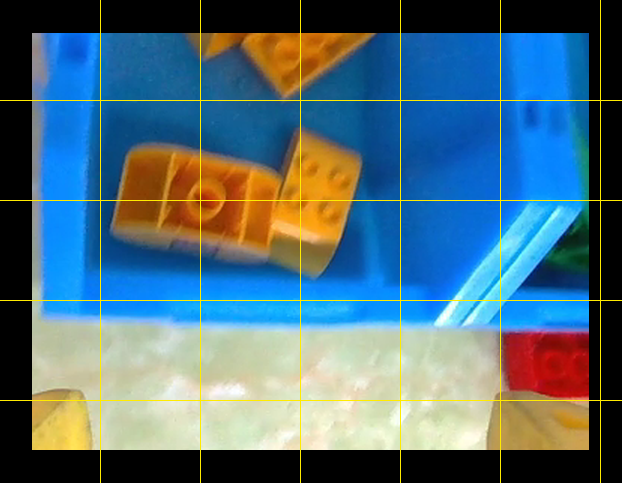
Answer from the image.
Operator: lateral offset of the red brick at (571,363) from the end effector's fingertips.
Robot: Right by 13.7 cm.
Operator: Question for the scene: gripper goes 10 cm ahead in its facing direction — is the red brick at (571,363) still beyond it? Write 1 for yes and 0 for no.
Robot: 1
